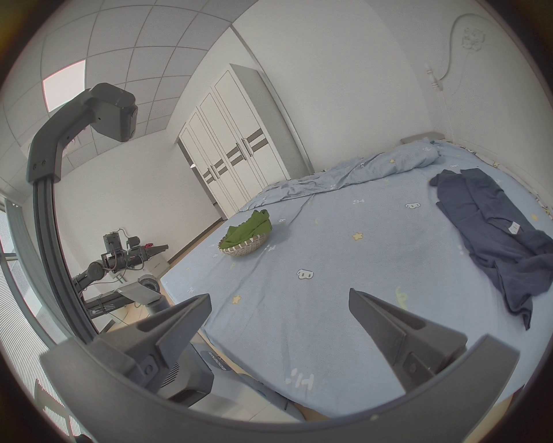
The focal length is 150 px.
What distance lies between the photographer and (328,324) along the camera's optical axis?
0.248m

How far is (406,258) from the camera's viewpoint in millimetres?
270

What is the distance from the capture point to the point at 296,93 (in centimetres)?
144.5

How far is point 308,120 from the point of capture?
1576 millimetres

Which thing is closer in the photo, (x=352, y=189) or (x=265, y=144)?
(x=352, y=189)

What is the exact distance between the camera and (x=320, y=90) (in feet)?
4.251

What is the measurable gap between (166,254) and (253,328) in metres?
3.547

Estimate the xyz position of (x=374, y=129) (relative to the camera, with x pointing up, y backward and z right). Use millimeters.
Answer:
(997, -1261, 1060)

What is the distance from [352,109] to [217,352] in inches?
81.66

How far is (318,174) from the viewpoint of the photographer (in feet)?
4.001

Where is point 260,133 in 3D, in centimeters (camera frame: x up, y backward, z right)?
(95.5, -147.5, -16.7)

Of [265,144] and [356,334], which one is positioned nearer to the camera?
[356,334]

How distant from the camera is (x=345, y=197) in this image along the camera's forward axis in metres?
0.692

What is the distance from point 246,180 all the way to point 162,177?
2.591 metres

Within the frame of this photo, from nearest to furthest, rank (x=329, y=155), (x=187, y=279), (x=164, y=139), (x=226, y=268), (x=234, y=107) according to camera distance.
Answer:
(x=226, y=268)
(x=187, y=279)
(x=234, y=107)
(x=329, y=155)
(x=164, y=139)

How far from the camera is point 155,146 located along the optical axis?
9.342 ft

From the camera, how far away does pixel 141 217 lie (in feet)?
8.399

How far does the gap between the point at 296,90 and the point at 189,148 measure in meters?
1.900

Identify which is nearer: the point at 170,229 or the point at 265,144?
the point at 265,144

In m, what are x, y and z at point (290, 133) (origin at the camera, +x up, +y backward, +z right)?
(1.148, -1.767, 0.197)

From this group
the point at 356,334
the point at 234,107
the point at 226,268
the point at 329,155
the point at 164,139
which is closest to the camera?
the point at 356,334

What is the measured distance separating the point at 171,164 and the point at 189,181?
638 millimetres

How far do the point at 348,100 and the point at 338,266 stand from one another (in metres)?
1.770
